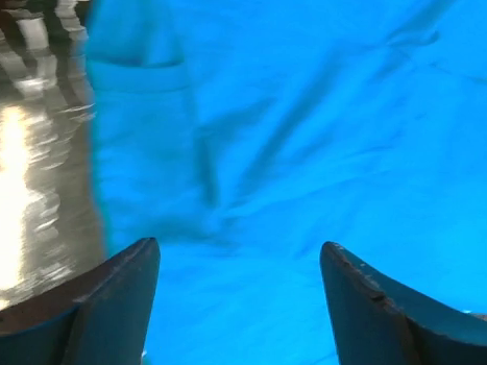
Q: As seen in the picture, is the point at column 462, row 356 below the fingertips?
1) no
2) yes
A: 2
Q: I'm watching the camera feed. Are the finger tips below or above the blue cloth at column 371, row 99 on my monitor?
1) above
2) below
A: 2
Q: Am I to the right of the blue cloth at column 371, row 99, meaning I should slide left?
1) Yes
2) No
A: 2
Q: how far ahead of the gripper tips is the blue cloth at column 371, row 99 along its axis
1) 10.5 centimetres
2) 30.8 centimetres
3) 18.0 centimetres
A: 3
